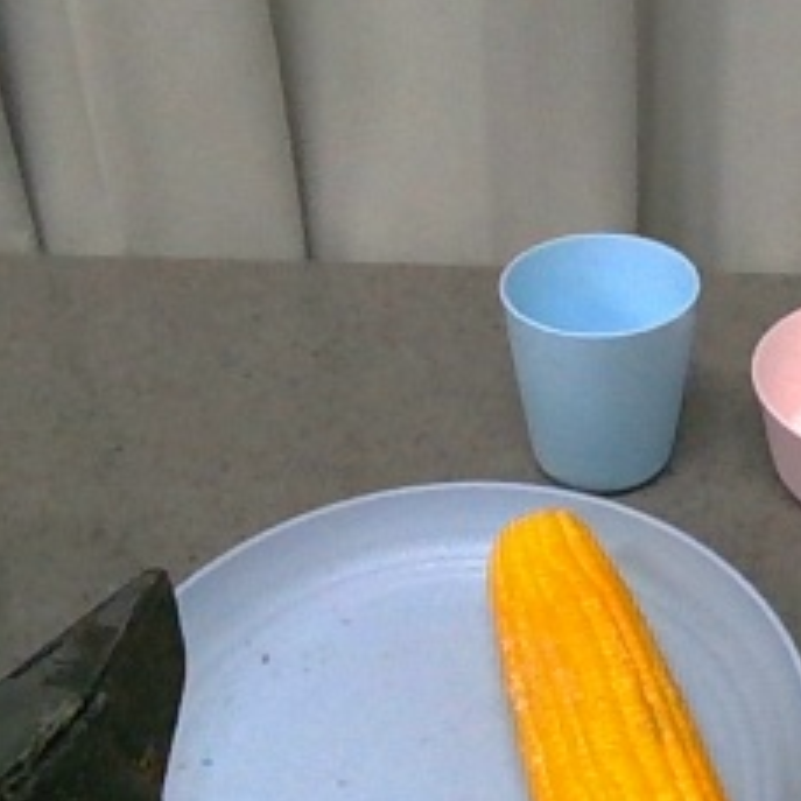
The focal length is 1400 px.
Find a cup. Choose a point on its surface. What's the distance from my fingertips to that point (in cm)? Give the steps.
Where the fingertips would meet: pixel (723, 606), depth ~ 10.0 cm
Cup: pixel (603, 355), depth ~ 51.3 cm
Ahead = object depth - fingertip depth = 51.3 - 10.0 = 41.3 cm
Right of the fingertips ~ -1.2 cm
Down from the fingertips ~ 0.0 cm
Straight-line distance = sqrt(ahead**2 + right**2 + down**2) = sqrt(41.3**2 + (-1.2)**2 + 0.0**2) = 41.3 cm
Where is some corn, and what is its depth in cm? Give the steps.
Location: (613, 729)
Edge pixels: (523, 758), (690, 707)
Size in pixels = sqrt((690 - 523)**2 + (758 - 707)**2) = 175 px
Physical size ~ 5.0 cm
Distance from the camera = focal length * physical size / size in pixels = 1400 * 5.0 / 175 = 40.0 cm
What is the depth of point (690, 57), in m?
0.69
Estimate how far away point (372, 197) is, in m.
0.72
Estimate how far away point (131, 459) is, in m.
0.58
